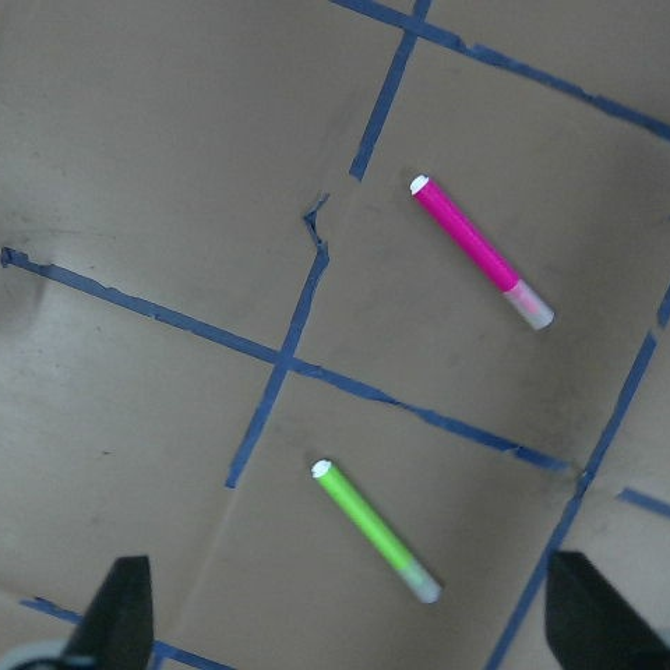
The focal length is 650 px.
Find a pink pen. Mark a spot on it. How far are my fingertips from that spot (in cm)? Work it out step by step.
Where the fingertips would meet: pixel (346, 573), depth ≈ 16.0 cm
Pink pen: pixel (429, 194), depth ≈ 43.0 cm
Ahead = object depth - fingertip depth = 43.0 - 16.0 = 27.0 cm
Right of the fingertips ≈ 7.4 cm
Down from the fingertips ≈ -15.1 cm
Total distance = √(ahead² + right² + down²) = √(27.0² + 7.4² + (-15.1)²) = 31.8 cm
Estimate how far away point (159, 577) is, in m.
0.477
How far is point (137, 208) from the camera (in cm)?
43.9
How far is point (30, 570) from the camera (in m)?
0.476
